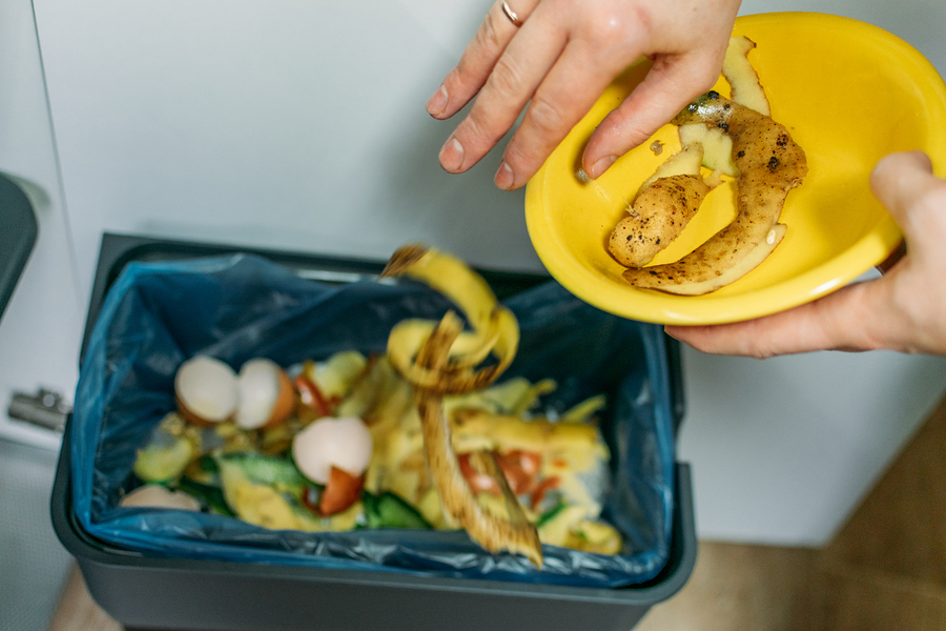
Length of the white eggshell fragment at column 332, row 447? Use a full sentence.
Answer:
Judging from the image, the white eggshell fragment at column 332, row 447 is about 45 millimetres long.
